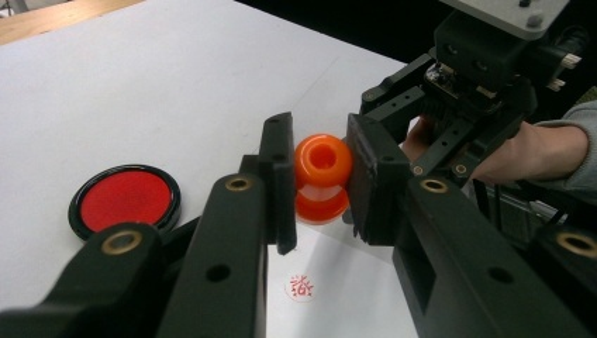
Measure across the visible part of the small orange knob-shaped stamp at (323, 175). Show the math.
Physical span ~ 3.3 cm
Edges: (323, 134), (323, 223)
Span in pixels = 223 - 134 = 89 px
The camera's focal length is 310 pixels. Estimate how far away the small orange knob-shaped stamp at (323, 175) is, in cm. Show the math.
Depth = focal length * physical span / span in pixels = 310 * 3.3 / 89 = 11.5 cm
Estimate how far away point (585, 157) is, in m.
0.22
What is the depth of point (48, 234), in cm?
19.5
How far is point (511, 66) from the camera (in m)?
0.15
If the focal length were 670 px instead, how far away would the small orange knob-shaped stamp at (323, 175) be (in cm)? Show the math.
Depth = focal length * physical span / span in pixels = 670 * 3.3 / 89 = 24.8 cm
